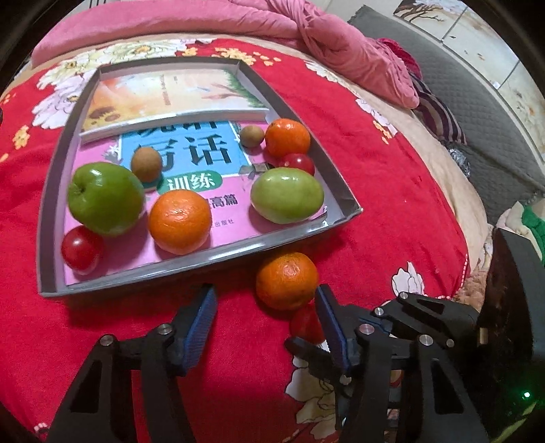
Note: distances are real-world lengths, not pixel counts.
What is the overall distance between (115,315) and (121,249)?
0.137 ft

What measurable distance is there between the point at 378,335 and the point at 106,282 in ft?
0.47

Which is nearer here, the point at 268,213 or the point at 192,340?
the point at 192,340

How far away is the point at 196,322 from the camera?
0.08m

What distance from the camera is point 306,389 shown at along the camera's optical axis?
0.12 metres

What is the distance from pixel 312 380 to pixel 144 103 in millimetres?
294

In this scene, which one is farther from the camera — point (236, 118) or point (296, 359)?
point (236, 118)

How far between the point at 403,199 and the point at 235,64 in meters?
0.33

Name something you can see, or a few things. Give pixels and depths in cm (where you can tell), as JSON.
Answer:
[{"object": "pink quilt", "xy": [191, 20]}, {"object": "shallow grey cardboard tray", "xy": [51, 190]}, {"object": "tangerine", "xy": [287, 279], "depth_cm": 11.9}, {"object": "tomato", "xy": [304, 323], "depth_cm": 12.8}]

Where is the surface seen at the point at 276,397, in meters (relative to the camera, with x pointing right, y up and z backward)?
(0.005, -0.109, -0.109)

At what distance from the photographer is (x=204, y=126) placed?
0.599 feet

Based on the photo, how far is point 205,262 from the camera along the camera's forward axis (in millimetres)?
98

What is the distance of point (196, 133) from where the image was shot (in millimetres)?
175

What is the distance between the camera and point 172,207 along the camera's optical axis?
0.10 metres

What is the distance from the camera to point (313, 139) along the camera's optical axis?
0.19 m

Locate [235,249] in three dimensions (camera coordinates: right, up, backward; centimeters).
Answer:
(-2.2, -1.1, -13.8)

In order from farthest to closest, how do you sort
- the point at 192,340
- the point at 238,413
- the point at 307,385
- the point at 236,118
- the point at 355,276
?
the point at 236,118
the point at 355,276
the point at 307,385
the point at 238,413
the point at 192,340

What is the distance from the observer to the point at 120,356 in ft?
0.19
